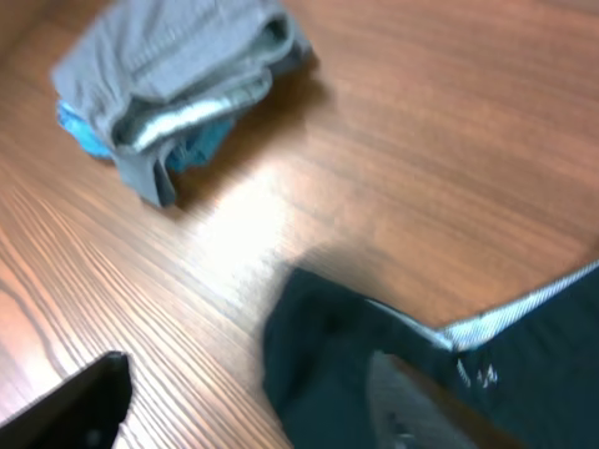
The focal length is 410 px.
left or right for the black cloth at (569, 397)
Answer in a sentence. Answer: The black cloth at (569, 397) is positioned to the gripper's right.
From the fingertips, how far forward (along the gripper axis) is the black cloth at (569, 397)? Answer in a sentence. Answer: Projected onto the approach axis, the distance from the fingertips to the black cloth at (569, 397) comes to 146 mm.
